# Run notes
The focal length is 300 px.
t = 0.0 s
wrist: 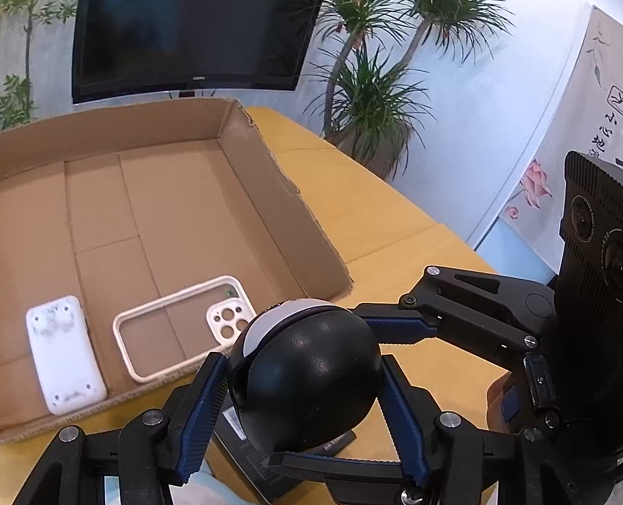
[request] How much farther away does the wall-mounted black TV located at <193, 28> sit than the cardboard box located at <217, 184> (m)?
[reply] 0.55 meters
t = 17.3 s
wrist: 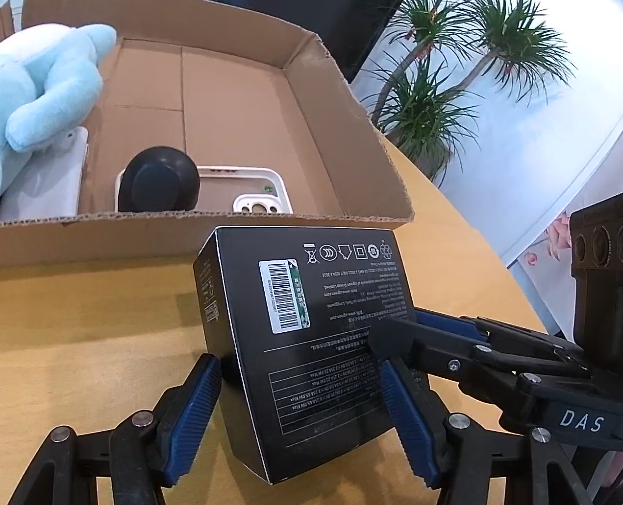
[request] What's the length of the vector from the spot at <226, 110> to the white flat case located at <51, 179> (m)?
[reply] 0.22 meters
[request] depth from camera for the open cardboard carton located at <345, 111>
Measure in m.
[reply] 0.36 meters
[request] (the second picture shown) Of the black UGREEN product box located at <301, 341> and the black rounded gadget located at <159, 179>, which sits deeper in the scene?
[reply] The black rounded gadget
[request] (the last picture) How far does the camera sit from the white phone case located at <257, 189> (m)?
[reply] 0.28 meters
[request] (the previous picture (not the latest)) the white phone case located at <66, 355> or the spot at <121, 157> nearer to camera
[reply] The white phone case located at <66, 355>
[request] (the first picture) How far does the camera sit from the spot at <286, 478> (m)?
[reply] 0.20 meters
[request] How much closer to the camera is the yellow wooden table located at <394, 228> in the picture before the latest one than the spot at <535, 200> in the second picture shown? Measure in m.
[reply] 0.90 meters
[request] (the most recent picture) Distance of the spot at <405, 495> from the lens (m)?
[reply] 0.17 meters
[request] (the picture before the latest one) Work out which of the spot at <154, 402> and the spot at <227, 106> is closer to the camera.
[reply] The spot at <154, 402>
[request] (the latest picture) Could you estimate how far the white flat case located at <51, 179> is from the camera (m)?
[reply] 0.15 meters
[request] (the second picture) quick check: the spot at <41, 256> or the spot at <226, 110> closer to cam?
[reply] The spot at <41, 256>
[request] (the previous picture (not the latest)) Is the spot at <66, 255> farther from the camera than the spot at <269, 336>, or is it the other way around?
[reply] The spot at <66, 255>
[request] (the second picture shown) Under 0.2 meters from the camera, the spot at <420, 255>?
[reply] Nope
